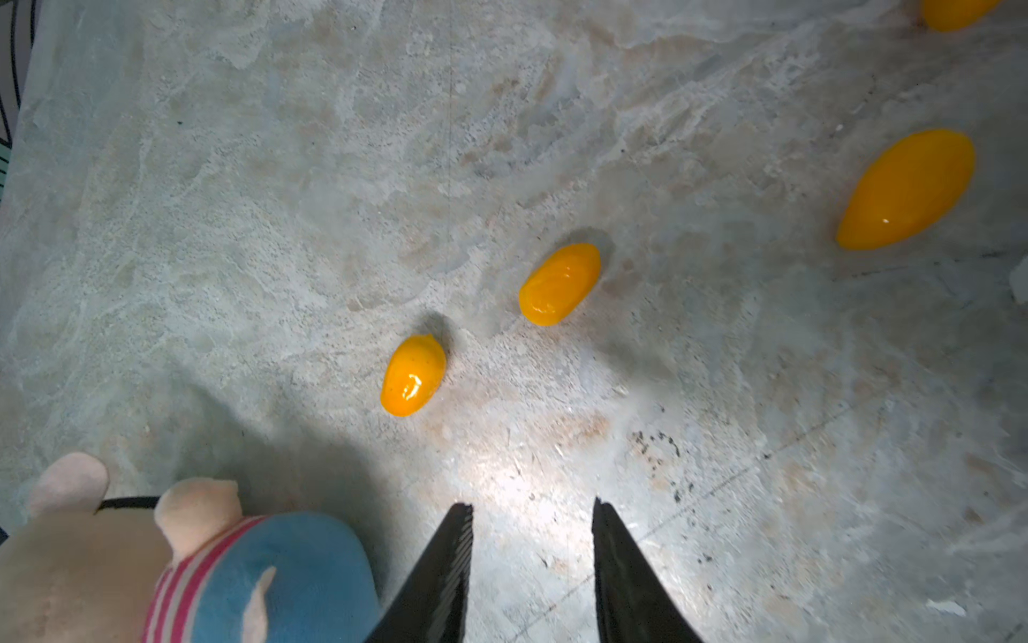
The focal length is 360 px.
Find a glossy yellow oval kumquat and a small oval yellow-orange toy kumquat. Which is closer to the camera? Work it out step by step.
Glossy yellow oval kumquat: pixel (415, 369), depth ≈ 15.8 cm
Small oval yellow-orange toy kumquat: pixel (915, 181), depth ≈ 11.4 cm
Comparison: 11.4 < 15.8
Closer to the camera: small oval yellow-orange toy kumquat
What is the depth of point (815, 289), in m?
0.138
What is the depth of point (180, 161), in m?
0.219
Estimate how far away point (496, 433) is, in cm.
17.2
